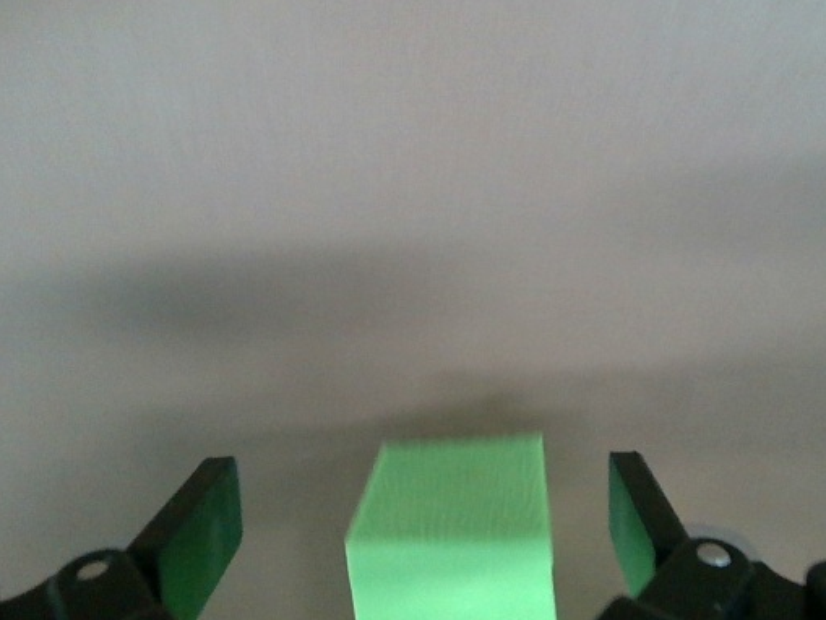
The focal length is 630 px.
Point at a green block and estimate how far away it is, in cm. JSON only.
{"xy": [448, 544], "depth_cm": 17.3}
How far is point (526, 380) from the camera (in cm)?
23.4
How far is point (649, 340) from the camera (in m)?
0.229
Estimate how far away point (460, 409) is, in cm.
23.8
